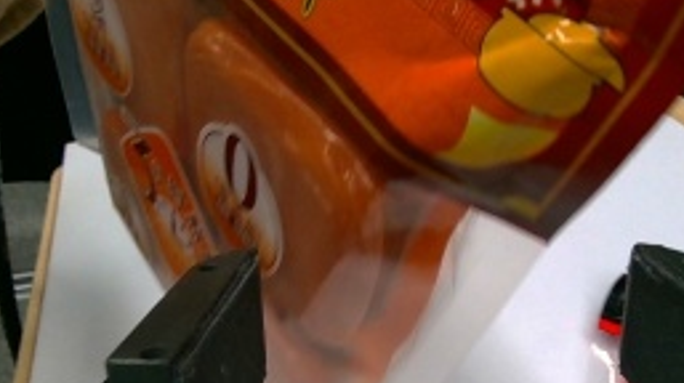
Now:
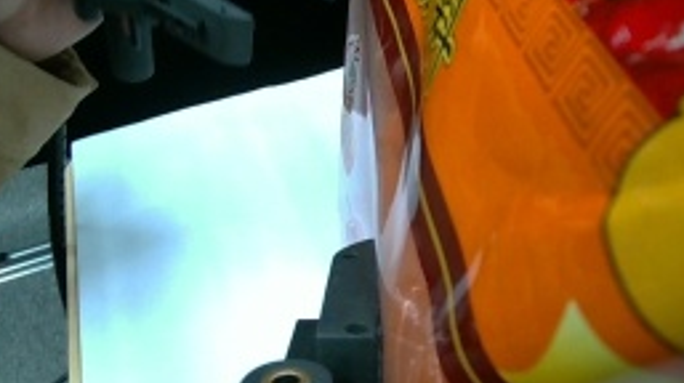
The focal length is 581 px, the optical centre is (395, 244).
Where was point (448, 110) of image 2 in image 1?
moved
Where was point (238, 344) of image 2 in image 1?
out of view
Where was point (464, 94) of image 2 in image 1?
moved
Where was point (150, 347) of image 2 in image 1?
out of view
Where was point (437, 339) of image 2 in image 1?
moved
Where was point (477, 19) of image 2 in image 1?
moved
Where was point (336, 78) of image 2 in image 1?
hidden
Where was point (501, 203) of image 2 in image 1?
moved
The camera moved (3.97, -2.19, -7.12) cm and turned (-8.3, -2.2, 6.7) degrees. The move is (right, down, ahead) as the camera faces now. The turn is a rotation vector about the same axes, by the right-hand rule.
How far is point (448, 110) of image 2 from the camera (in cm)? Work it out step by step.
In image 1: it moved, so can't triangulate
Depth by eye: about 6.7 cm
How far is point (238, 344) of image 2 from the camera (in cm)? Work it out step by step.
In image 1: out of view, so can't triangulate
Depth by eye: about 35.7 cm
